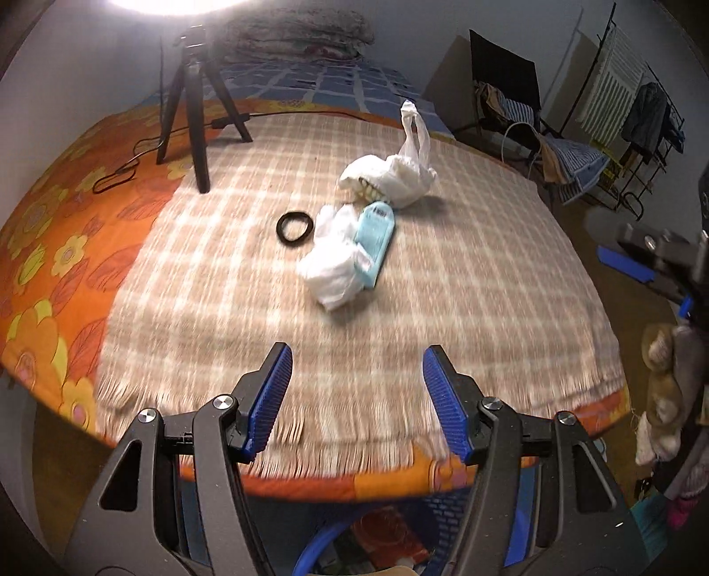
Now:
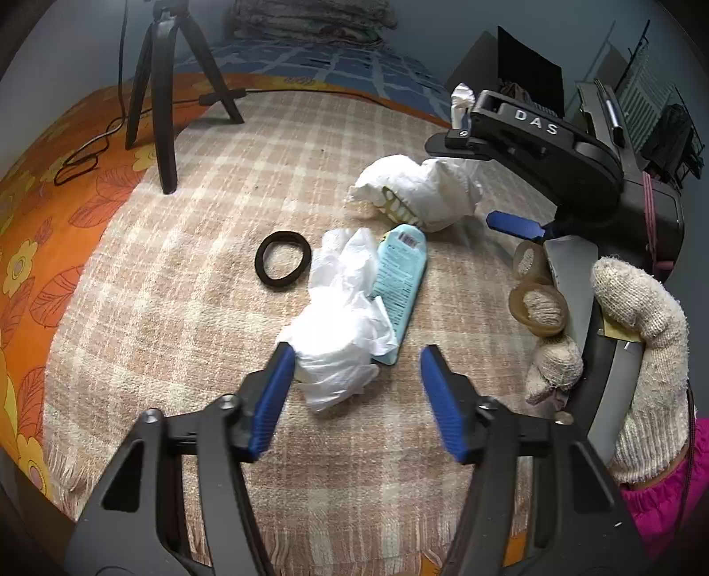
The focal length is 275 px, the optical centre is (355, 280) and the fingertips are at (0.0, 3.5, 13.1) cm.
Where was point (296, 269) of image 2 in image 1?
[304, 233]
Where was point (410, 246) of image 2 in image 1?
[381, 216]
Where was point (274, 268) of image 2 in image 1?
[289, 233]
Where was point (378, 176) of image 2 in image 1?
[355, 171]
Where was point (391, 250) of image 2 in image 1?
[368, 218]
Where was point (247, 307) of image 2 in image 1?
[272, 256]
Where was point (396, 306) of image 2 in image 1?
[372, 253]
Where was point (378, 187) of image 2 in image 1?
[356, 178]
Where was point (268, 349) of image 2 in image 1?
[288, 281]
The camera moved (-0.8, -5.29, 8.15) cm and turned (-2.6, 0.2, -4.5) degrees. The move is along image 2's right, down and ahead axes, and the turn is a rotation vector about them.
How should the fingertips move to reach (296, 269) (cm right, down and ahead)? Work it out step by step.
Same point in image 1: (304, 233)
Lens distortion: small
With the camera's turn undone = (304, 233) rotated by (2.6, -0.2, 4.5) degrees = (307, 216)
Parallax in y = 216 - 269 = -53 px
Pixels from centre = 216 - 280 = -64 px
Depth = (focal length * move down - pixels from centre * move ahead) / parallax = (275 * (-5.29) - (-64) * 8.15) / (-53) = (-1454.75 - (-521.6)) / (-53) = -933.15 / (-53) = 17.6 cm
Right of the camera = (x - centre x) * depth / focal length = (296 - 355) * 17.6 / 275 = -3.8 cm
Down from the camera = (y - centre y) * depth / focal length = (269 - 280) * 17.6 / 275 = -0.7 cm
Offset = (right, down, depth) - fingertips = (-3.8, -0.7, 17.6) - (0.0, 3.5, 13.1) = (-3.8, -4.2, 4.5) cm
Between the fingers? no
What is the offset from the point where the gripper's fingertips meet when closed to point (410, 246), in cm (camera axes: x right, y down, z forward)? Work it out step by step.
Same point in image 1: (381, 216)
Lens distortion: small
With the camera's turn undone = (381, 216) rotated by (2.6, -0.2, 4.5) degrees = (386, 205)
Parallax in y = 205 - 246 = -41 px
Pixels from centre = 205 - 280 = -75 px
Depth = (focal length * move down - pixels from centre * move ahead) / parallax = (275 * (-5.29) - (-75) * 8.15) / (-41) = (-1454.75 - (-611.25)) / (-41) = -843.5 / (-41) = 20.6 cm
Right of the camera = (x - centre x) * depth / focal length = (410 - 355) * 20.6 / 275 = 4.1 cm
Down from the camera = (y - centre y) * depth / focal length = (246 - 280) * 20.6 / 275 = -2.5 cm
Offset = (right, down, depth) - fingertips = (4.1, -2.5, 20.6) - (0.0, 3.5, 13.1) = (4.1, -6.0, 7.5) cm
Between the fingers? no
